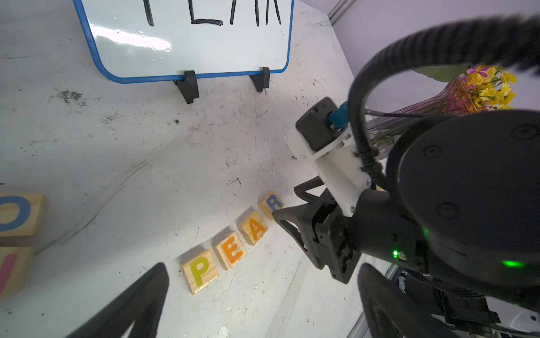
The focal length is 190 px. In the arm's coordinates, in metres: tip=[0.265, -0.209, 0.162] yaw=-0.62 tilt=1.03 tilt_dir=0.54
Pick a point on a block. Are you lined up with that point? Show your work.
Block: pixel (199, 269)
Going straight down, the gripper lands at: (195, 267)
Error right in the picture ≈ 0.004 m
Error up in the picture ≈ -0.002 m
Picture right, in the arm's axes = (cos(yaw), sin(yaw)) = (cos(-0.62), sin(-0.62)) = (0.814, -0.581)
Picture up, in the arm's axes = (-sin(yaw), cos(yaw)) = (0.581, 0.814)
Move = error right * picture right + error up * picture up = 0.004 * (0.814, -0.581) + (-0.002) * (0.581, 0.814) = (0.002, -0.004) m
Goal = tip + move = (0.265, -0.209) + (0.002, -0.004) = (0.267, -0.213) m
Length of the move = sqrt(0.002^2 + (-0.004)^2) = 0.004 m
Lined up (within 0.02 m)? 0.004 < 0.02, so yes
